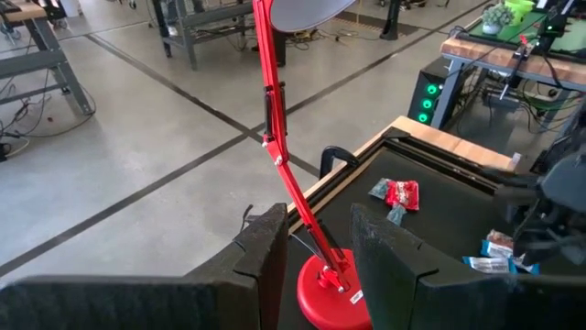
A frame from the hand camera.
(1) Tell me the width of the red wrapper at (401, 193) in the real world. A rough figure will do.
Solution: I'd put it at 0.07 m.
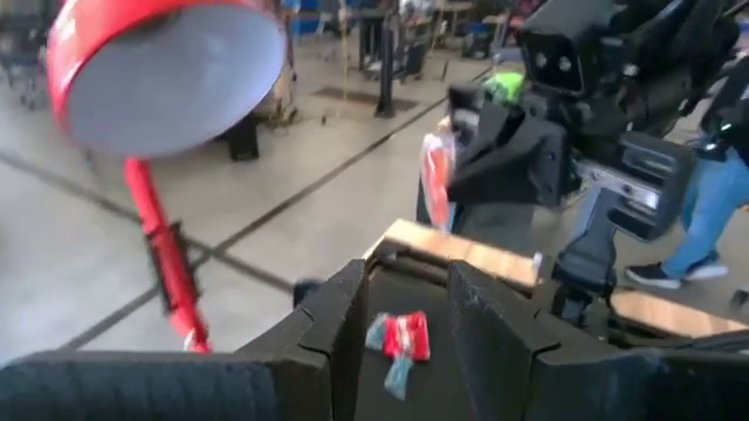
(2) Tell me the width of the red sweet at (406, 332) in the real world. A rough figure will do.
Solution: I'd put it at 0.07 m.
